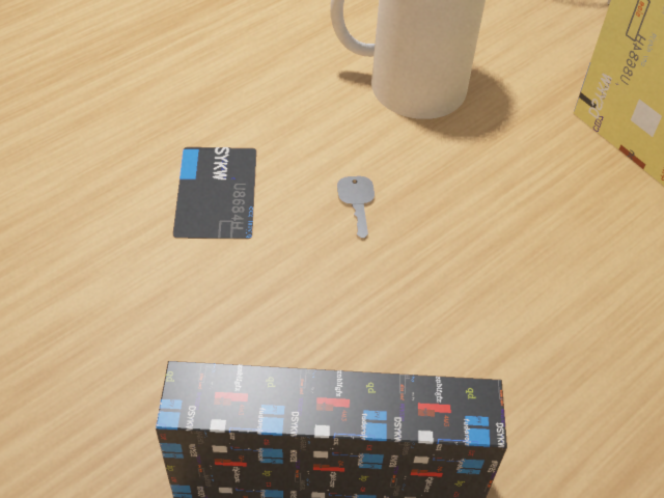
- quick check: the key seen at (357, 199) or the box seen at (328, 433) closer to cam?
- The box.
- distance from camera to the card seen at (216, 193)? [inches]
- 25.1in.
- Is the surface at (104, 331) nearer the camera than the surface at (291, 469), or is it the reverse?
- The surface at (291, 469).
